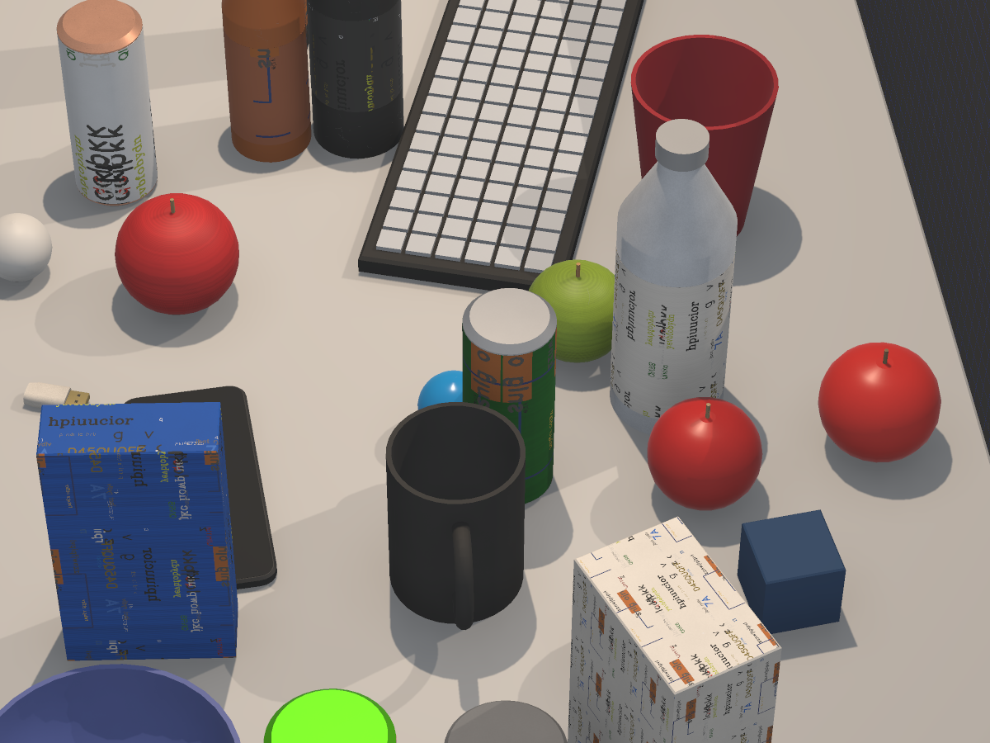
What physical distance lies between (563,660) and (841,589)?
0.160 m

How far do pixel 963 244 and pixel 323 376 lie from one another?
53.4cm

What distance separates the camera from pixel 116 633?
168.1 cm

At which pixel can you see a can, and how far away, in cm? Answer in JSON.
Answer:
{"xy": [107, 101], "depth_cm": 189.4}

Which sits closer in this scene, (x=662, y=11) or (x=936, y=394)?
(x=936, y=394)

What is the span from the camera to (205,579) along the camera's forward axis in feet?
5.416

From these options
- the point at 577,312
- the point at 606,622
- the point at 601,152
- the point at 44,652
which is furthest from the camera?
the point at 601,152

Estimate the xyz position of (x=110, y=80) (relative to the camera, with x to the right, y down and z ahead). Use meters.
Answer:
(-0.238, -0.180, 1.883)

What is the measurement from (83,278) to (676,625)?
22.93 inches

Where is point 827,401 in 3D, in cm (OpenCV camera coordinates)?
(19.4, 1.8, 178.0)

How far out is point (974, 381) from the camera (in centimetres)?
214.4

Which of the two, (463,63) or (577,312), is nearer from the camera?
(577,312)

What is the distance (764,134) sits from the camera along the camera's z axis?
1881mm

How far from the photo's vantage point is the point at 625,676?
150.6cm

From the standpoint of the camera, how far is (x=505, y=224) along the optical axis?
1.931 m

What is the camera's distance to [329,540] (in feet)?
5.778

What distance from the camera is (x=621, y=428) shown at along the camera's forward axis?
182.5cm

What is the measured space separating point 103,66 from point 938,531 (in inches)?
22.92
